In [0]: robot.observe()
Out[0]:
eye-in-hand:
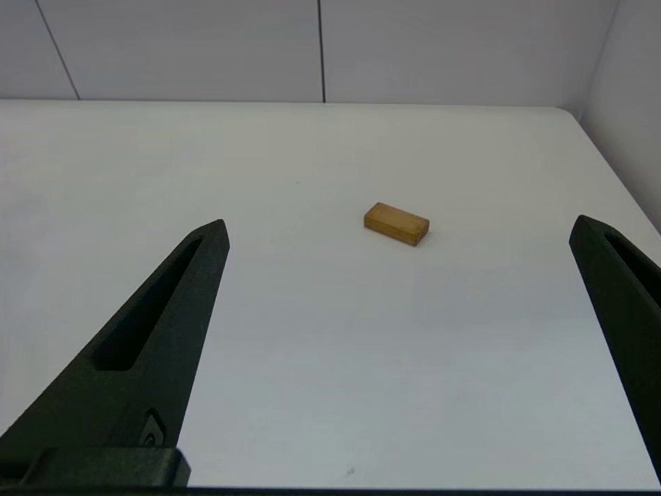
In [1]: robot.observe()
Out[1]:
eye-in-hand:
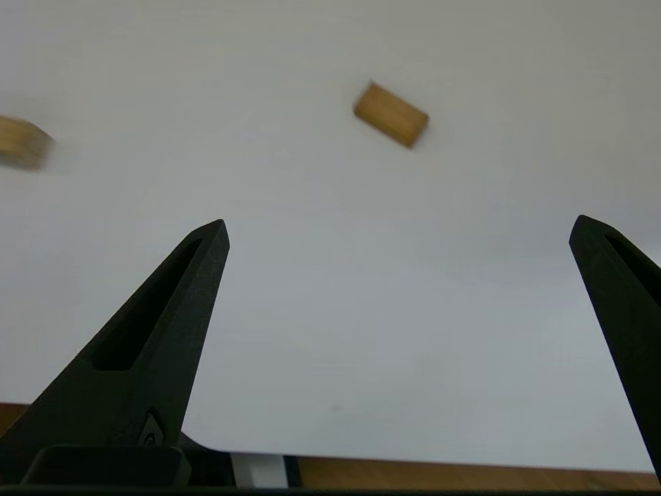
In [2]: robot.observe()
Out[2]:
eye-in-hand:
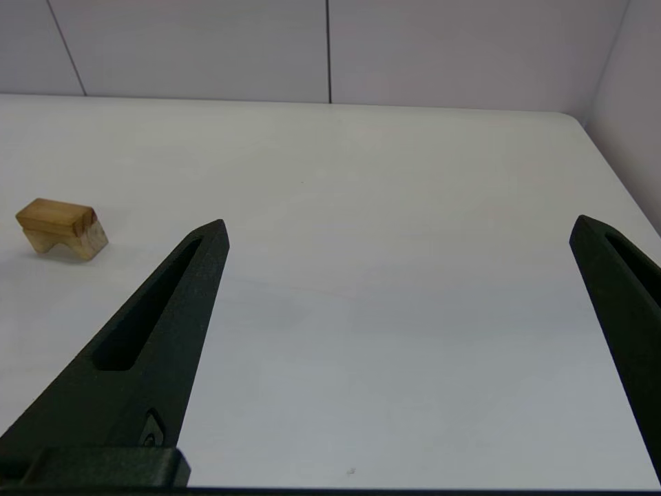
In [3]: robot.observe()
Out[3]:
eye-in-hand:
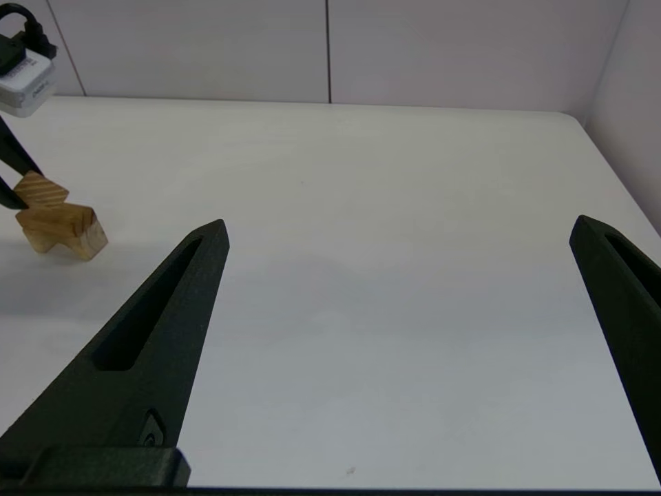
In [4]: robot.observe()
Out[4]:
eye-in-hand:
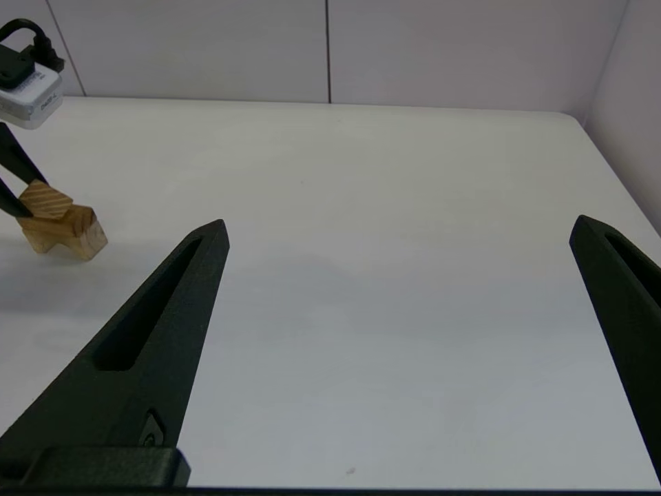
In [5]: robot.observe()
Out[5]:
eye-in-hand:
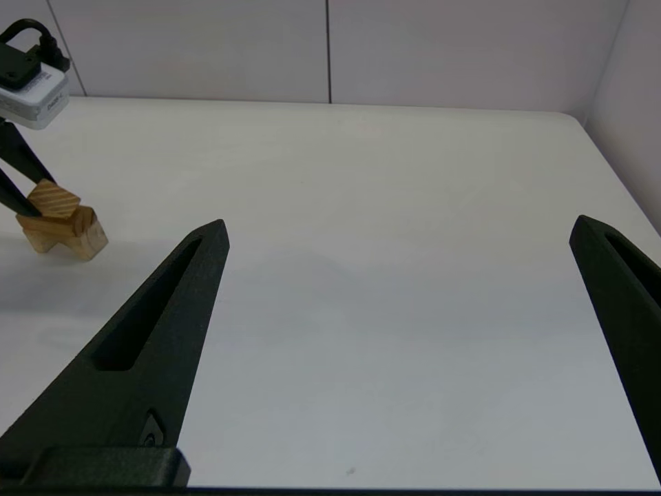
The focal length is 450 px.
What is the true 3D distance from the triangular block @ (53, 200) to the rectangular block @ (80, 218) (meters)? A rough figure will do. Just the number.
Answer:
0.03
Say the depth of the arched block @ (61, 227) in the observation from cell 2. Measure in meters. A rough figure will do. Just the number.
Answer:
0.41
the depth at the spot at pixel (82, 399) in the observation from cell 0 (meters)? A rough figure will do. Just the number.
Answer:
0.07
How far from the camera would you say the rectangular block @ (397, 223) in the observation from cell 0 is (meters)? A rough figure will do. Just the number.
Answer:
0.43
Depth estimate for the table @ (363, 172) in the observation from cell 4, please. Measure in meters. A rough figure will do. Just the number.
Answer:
0.54
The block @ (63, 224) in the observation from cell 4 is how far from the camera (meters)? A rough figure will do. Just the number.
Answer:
0.40
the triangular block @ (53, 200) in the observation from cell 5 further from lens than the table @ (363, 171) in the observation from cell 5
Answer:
no
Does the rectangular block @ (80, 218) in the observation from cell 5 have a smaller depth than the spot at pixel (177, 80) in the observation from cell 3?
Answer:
yes
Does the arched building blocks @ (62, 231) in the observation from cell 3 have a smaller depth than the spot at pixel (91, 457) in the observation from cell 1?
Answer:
no
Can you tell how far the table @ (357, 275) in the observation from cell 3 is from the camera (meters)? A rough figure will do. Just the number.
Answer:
0.40
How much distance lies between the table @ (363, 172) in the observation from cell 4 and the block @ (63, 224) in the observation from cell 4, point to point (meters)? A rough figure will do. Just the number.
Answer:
0.32
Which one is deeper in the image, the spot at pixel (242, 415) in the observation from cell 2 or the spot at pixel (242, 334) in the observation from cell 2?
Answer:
spot at pixel (242, 334) in the observation from cell 2
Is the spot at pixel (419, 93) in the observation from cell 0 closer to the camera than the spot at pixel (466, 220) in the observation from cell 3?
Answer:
no
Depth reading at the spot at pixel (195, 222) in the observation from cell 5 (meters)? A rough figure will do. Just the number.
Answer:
0.47
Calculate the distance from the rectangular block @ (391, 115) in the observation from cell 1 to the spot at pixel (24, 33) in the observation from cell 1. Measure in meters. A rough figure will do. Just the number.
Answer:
0.35
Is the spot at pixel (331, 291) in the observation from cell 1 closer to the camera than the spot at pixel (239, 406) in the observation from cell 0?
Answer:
no
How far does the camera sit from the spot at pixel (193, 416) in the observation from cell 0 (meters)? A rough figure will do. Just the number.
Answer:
0.30
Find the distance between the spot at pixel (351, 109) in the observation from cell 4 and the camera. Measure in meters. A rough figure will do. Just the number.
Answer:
0.70
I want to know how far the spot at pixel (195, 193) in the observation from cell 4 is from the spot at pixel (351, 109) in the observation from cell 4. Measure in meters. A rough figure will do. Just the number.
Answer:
0.30
